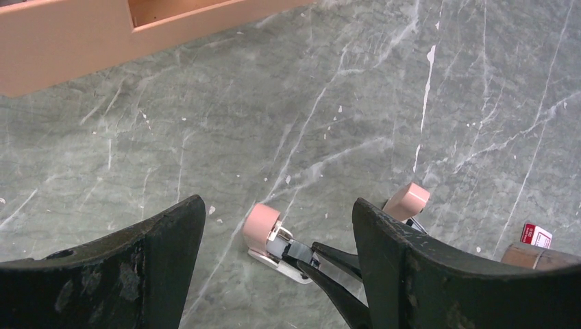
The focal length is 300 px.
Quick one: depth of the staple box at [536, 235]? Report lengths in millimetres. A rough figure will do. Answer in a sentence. It's 364 mm away.
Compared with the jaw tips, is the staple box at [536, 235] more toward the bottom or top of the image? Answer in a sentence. The staple box at [536, 235] is closer to the bottom edge than the jaw tips.
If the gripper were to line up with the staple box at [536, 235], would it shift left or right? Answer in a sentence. For the staple box at [536, 235], it's right.
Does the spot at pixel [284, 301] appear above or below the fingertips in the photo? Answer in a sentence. In the photo, the spot at pixel [284, 301] is below the fingertips.
